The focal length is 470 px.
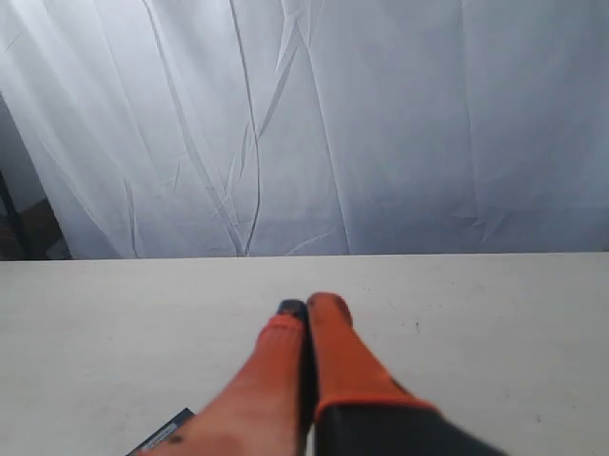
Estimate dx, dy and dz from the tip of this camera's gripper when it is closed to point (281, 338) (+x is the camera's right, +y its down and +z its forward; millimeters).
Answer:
(-6, -7, -26)

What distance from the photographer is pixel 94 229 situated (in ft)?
3.231

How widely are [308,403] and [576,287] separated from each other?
0.685 meters

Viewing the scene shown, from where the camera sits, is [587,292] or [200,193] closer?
[587,292]

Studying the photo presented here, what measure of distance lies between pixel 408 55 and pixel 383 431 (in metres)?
0.707

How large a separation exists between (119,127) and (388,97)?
0.484m

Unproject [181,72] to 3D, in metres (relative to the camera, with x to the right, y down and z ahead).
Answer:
(-0.203, -0.223, 0.782)

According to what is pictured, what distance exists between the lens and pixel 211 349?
0.641 meters

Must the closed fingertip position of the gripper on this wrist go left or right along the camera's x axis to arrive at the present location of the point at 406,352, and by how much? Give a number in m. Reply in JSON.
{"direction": "right", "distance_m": 0.129}

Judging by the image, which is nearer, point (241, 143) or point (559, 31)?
point (559, 31)

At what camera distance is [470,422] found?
1.599ft

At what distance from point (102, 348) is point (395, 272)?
1.493 feet

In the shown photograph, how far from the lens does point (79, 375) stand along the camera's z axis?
2.047 feet

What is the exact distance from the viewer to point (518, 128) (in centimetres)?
73.2

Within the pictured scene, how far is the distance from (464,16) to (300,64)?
24.7 centimetres

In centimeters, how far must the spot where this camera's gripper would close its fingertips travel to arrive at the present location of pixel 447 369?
49.7

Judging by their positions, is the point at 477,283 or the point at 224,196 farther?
the point at 224,196

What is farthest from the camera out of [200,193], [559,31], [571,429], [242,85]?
[200,193]

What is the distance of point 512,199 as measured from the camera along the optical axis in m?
0.792

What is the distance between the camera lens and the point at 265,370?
0.084m

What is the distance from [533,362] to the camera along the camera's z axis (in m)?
0.551

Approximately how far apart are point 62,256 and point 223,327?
1.777ft

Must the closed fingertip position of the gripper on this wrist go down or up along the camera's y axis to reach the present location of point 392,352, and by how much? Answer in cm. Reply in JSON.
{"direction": "down", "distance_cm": 15.1}

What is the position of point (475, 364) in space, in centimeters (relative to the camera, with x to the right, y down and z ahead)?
(20.4, 18.7, 56.1)

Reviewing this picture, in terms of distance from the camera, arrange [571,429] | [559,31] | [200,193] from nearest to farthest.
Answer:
[571,429], [559,31], [200,193]

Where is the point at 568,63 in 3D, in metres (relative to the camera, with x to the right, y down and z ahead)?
(0.375, -0.204, 0.670)

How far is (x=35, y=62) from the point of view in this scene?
0.817 metres
